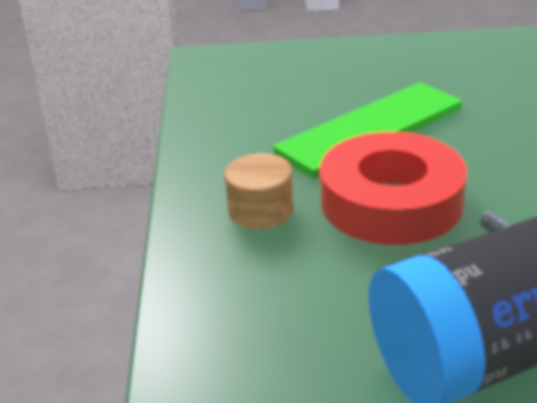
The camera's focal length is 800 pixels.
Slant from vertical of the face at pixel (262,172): 90 degrees
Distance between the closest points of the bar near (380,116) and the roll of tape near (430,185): 0.6 centimeters
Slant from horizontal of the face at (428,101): 0 degrees
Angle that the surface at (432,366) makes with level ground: 90 degrees
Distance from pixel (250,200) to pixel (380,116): 11.4 centimeters
